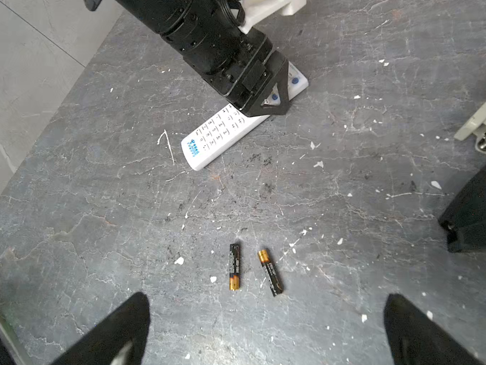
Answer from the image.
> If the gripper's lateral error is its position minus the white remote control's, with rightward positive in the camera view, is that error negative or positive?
positive
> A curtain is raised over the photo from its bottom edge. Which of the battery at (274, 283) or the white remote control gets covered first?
the battery
